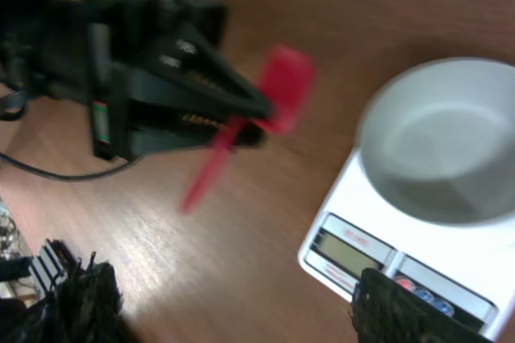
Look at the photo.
[request] Looking at this photo directly, which side of the picture is the white scale at (467,267) on, left or right?
[reply] right
[request] Someone directly behind the camera, looking where it looks, wants to face the white scale at (467,267). Should they turn left or right?
[reply] right
